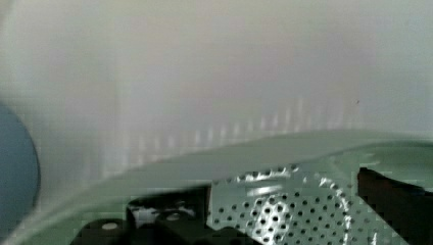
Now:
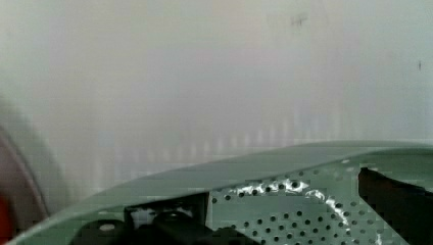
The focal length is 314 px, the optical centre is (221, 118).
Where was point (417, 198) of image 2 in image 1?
on the gripper
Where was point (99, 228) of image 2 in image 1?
on the gripper
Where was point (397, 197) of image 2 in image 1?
on the gripper
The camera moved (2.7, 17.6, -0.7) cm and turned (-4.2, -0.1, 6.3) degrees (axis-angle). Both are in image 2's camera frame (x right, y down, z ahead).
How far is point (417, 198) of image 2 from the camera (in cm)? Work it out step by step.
In image 1: it moves with the camera, so can't triangulate
Depth ~ 12.3 cm
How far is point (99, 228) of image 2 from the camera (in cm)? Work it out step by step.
In image 1: it moves with the camera, so can't triangulate
Depth ~ 9.7 cm
